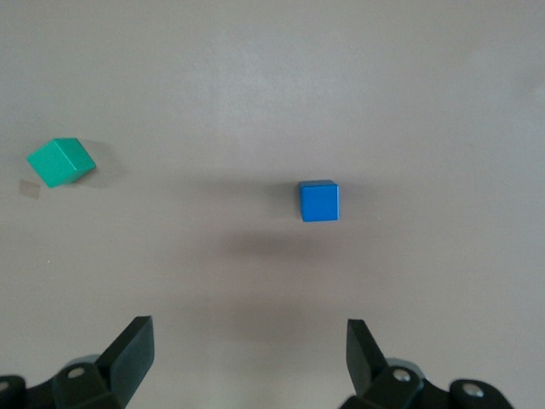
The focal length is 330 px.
<question>Which object has the greater depth, the spot at column 134, row 342 or the blue cube seen at column 319, row 201? Answer in a sentence.</question>
<answer>Comparing how far the spot at column 134, row 342 and the blue cube seen at column 319, row 201 are from the camera, the farther is the blue cube seen at column 319, row 201.</answer>
<question>Depth reading at the green cube seen at column 60, row 161? Answer in a sentence.</question>
<answer>Along the camera's viewing axis, the green cube seen at column 60, row 161 is 17 in out.</answer>
<question>Find the distance between the spot at column 315, row 118 and the camera. Answer in a sentence.</question>
<answer>In camera coordinates, the spot at column 315, row 118 has a depth of 18 in.</answer>
<question>Guess how far the spot at column 341, row 208 is from the lens. Answer in a sentence.</question>
<answer>The distance between the lens and the spot at column 341, row 208 is 20 in.</answer>
<question>Depth order question: does the spot at column 344, row 390 come after the spot at column 472, row 198 going away from the camera?</question>
<answer>yes</answer>
<question>How far away does the spot at column 365, row 312 sit from the point where this was shot? Answer in a sentence.</question>
<answer>The spot at column 365, row 312 appears at a camera distance of 21 in.</answer>
